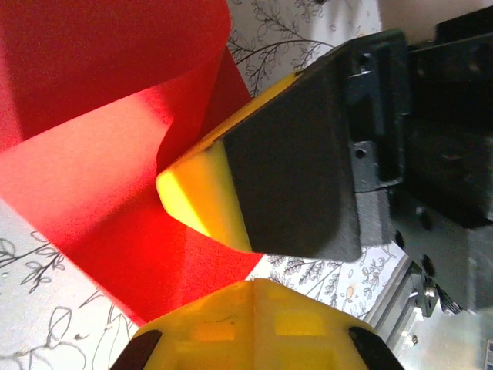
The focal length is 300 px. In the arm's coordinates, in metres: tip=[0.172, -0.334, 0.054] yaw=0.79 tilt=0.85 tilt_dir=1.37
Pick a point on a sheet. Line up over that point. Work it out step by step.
Sheet: pixel (92, 193)
Going straight down, the gripper lands at: (188, 269)
Gap right in the image ≈ -0.035 m
Gap up in the image ≈ 0.033 m
Image right, in the arm's axes = (cos(yaw), sin(yaw)) = (cos(0.79), sin(0.79)) = (0.704, 0.710)
Image up, in the arm's axes = (-sin(yaw), cos(yaw)) = (-0.710, 0.704)
Move = gap right × image right + gap up × image up = -0.035 × (0.704, 0.710) + 0.033 × (-0.710, 0.704) = (-0.048, -0.002) m
New position = tip + move = (0.172, -0.334) + (-0.048, -0.002) = (0.124, -0.336) m
Length of the move = √((-0.048)² + (-0.002)²) = 0.048 m
Lined up before the move (within 0.02 m)? 0.048 ≥ 0.02, so no
